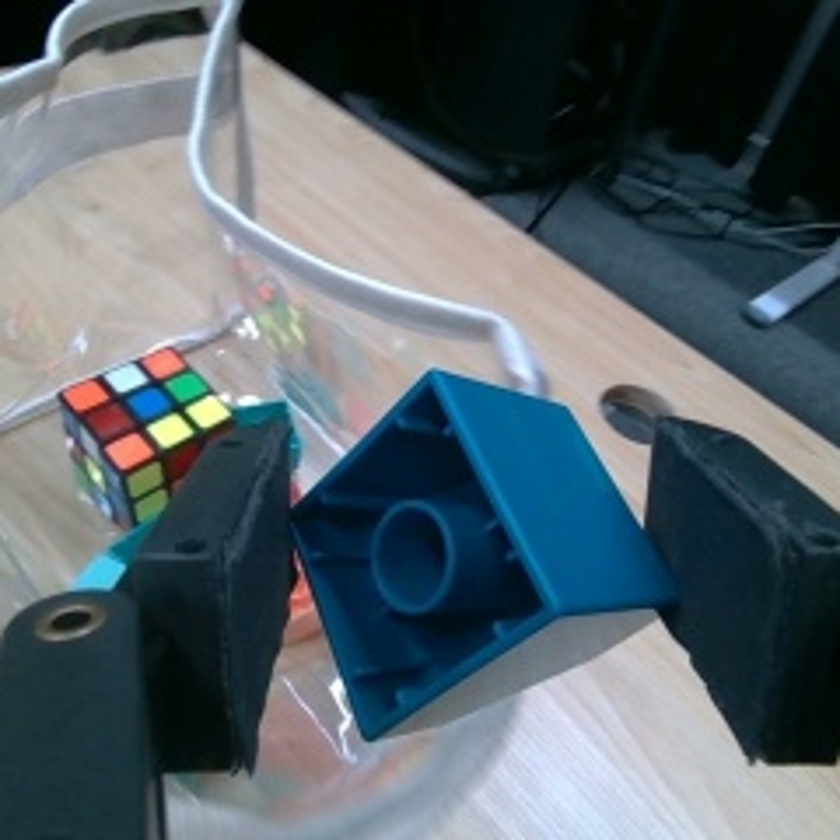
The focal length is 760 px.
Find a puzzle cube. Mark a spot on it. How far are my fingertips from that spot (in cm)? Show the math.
Where the fingertips would meet: at (469, 464), depth ≈ 11.2 cm
Puzzle cube: at (145, 411), depth ≈ 32.5 cm
Ahead = object depth - fingertip depth = 32.5 - 11.2 = 21.3 cm
Right of the fingertips ≈ -12.1 cm
Down from the fingertips ≈ -1.0 cm
Total distance = sqrt(ahead^2 + right^2 + down^2) = sqrt(21.3^2 + (-12.1)^2 + (-1.0)^2) = 24.5 cm
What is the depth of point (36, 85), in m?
0.225
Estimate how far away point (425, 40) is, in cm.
172.3
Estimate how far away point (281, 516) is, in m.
0.090
